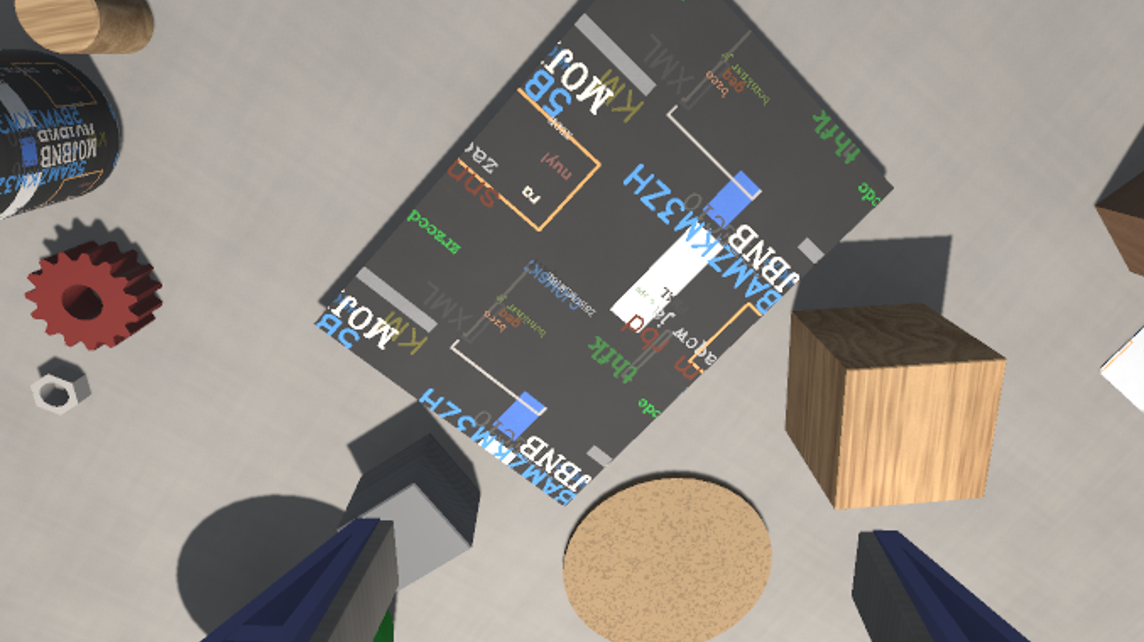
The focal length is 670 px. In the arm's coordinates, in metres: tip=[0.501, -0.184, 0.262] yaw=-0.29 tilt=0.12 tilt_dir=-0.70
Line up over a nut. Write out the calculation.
Nut: at (54, 397)
Spot straight below the gripper: (581, 257)
Error right in the image ≈ -0.216 m
Error up in the image ≈ -0.058 m
Image right, in the arm's axes = (cos(yaw), sin(yaw)) = (cos(-0.29), sin(-0.29)) = (0.958, -0.286)
Image up, in the arm's axes = (-sin(yaw), cos(yaw)) = (0.286, 0.958)
Move = error right × image right + error up × image up = -0.216 × (0.958, -0.286) + (-0.058) × (0.286, 0.958) = (-0.224, 0.006) m
Target = tip + move = (0.501, -0.184) + (-0.224, 0.006) = (0.277, -0.178) m
Distance to move = √((-0.224)² + 0.006²) = 0.224 m
Lined up already (within 0.02 m)? 0.224 ≥ 0.02, so no
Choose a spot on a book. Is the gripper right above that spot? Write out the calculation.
Book: at (609, 230)
Spot straight below the gripper: (581, 257)
Error right in the image ≈ 0.010 m
Error up in the image ≈ 0.011 m
Image right, in the arm's axes = (cos(yaw), sin(yaw)) = (cos(-0.29), sin(-0.29)) = (0.958, -0.286)
Image up, in the arm's axes = (-sin(yaw), cos(yaw)) = (0.286, 0.958)
Move = error right × image right + error up × image up = 0.010 × (0.958, -0.286) + 0.011 × (0.286, 0.958) = (0.013, 0.008) m
Target = tip + move = (0.501, -0.184) + (0.013, 0.008) = (0.514, -0.176) m
Distance to move = √(0.013² + 0.008²) = 0.015 m
Lined up (within 0.02 m)? 0.015 < 0.02, so yes
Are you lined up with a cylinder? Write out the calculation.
Cylinder: at (83, 14)
Spot straight below the gripper: (581, 257)
Error right in the image ≈ -0.154 m
Error up in the image ≈ 0.087 m
Image right, in the arm's axes = (cos(yaw), sin(yaw)) = (cos(-0.29), sin(-0.29)) = (0.958, -0.286)
Image up, in the arm's axes = (-sin(yaw), cos(yaw)) = (0.286, 0.958)
Move = error right × image right + error up × image up = -0.154 × (0.958, -0.286) + 0.087 × (0.286, 0.958) = (-0.123, 0.127) m
Target = tip + move = (0.501, -0.184) + (-0.123, 0.127) = (0.378, -0.057) m
Distance to move = √((-0.123)² + 0.127²) = 0.177 m
Lined up (within 0.02 m)? 0.177 ≥ 0.02, so no
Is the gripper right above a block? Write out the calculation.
Block: at (419, 507)
Spot straight below the gripper: (581, 257)
Error right in the image ≈ -0.066 m
Error up in the image ≈ -0.094 m
Image right, in the arm's axes = (cos(yaw), sin(yaw)) = (cos(-0.29), sin(-0.29)) = (0.958, -0.286)
Image up, in the arm's axes = (-sin(yaw), cos(yaw)) = (0.286, 0.958)
Move = error right × image right + error up × image up = -0.066 × (0.958, -0.286) + (-0.094) × (0.286, 0.958) = (-0.090, -0.071) m
Target = tip + move = (0.501, -0.184) + (-0.090, -0.071) = (0.411, -0.255) m
Distance to move = √((-0.090)² + (-0.071)²) = 0.115 m
Lined up (within 0.02 m)? 0.115 ≥ 0.02, so no
